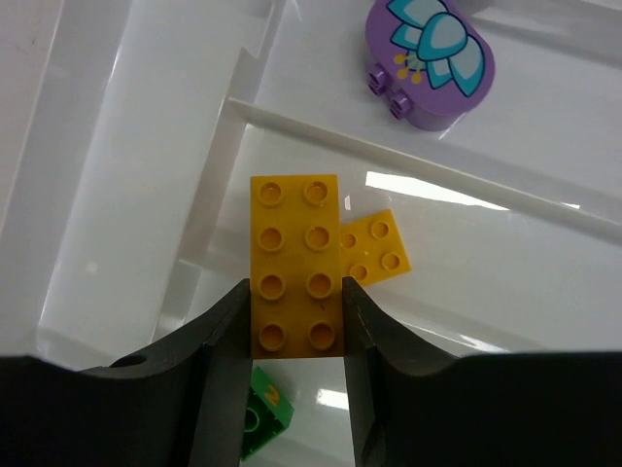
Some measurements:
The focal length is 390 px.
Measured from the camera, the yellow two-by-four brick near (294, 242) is 13.2 centimetres away.
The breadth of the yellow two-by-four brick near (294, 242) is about 3.2 centimetres.
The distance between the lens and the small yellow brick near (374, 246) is 18.4 centimetres.
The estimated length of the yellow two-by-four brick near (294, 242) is 6.2 centimetres.
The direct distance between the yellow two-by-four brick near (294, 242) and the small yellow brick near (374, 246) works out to 6.3 centimetres.
